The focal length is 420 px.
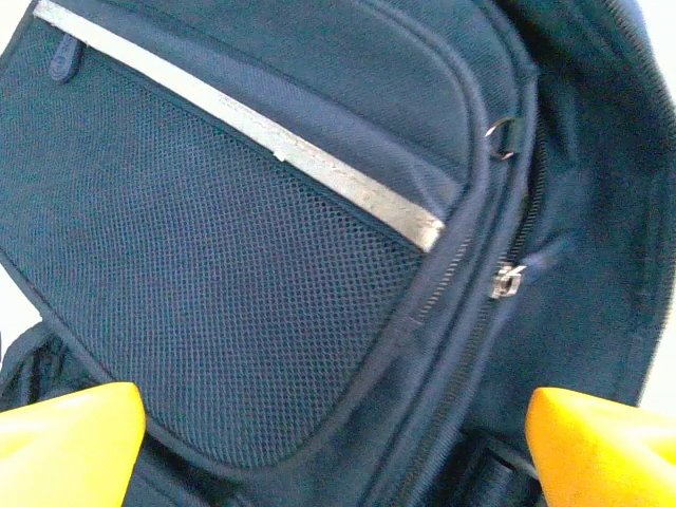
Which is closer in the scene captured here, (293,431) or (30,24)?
(293,431)

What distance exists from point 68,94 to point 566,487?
23.6 cm

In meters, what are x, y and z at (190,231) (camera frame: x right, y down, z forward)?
(-0.051, -0.009, 0.150)

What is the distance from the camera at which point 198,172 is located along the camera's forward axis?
152mm

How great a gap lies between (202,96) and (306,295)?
86 millimetres

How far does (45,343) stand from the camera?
17.7 cm

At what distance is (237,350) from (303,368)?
2.5cm

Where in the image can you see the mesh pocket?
[210,307]

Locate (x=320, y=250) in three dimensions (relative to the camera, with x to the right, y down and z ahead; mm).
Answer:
(-3, -2, 129)

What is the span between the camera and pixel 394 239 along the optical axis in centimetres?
11.9

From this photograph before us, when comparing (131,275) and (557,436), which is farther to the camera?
(131,275)

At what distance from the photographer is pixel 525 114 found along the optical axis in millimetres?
132

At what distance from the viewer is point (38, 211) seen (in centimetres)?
18.9

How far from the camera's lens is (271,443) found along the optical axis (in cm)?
12.7

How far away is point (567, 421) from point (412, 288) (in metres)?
0.05

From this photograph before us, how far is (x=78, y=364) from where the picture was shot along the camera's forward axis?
16.8 centimetres

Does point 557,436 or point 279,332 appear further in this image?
point 279,332

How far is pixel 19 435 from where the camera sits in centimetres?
7.1
